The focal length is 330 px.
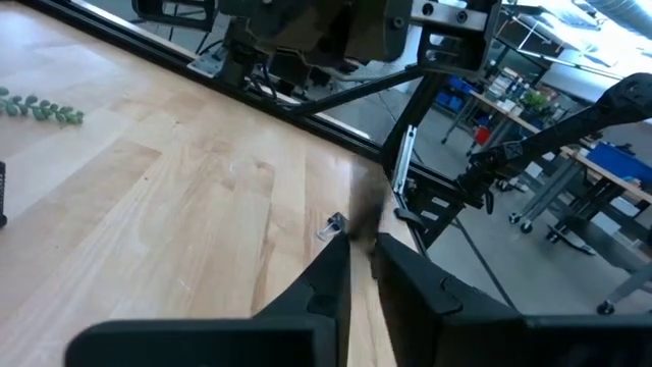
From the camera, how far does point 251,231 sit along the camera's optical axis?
35.4 centimetres

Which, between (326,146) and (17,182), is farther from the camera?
(326,146)

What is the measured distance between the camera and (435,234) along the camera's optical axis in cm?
81.8

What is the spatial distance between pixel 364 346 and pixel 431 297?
10.40 inches

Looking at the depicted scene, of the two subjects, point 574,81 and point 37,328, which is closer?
point 37,328

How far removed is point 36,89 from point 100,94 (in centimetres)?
6.7

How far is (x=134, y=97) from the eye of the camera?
474 millimetres

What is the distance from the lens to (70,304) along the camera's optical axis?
21.3cm

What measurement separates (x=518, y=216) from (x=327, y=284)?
4.36 m

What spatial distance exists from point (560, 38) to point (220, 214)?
232.86 inches

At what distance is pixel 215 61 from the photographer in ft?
2.23

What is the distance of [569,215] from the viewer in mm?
3558

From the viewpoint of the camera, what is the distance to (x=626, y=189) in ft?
9.81

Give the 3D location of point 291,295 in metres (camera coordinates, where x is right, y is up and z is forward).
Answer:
(-0.007, -0.022, 0.066)

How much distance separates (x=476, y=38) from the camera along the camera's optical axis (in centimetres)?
18.5

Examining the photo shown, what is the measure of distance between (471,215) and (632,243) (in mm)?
1545

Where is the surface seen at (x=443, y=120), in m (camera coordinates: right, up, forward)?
(1.967, 1.130, 5.630)

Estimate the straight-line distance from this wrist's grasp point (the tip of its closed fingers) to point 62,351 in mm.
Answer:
200

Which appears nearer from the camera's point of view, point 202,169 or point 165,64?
point 202,169

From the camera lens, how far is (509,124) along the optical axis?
4301 mm

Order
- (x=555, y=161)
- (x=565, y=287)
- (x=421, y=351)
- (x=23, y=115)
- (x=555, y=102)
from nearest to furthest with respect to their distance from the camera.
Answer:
(x=421, y=351) → (x=23, y=115) → (x=565, y=287) → (x=555, y=161) → (x=555, y=102)

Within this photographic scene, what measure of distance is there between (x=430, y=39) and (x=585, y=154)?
4.11 meters

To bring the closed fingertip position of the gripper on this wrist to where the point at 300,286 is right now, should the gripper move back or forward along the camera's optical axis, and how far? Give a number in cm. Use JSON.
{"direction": "back", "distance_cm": 4.0}

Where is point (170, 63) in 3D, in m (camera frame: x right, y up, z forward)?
(-0.298, 0.232, 0.618)

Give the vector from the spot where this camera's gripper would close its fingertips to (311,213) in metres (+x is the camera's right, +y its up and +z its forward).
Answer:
(-0.033, -0.016, 0.331)

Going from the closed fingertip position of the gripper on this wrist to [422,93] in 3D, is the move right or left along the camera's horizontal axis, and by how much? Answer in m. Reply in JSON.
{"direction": "right", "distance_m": 0.179}

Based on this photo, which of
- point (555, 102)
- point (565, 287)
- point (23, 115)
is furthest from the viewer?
point (555, 102)
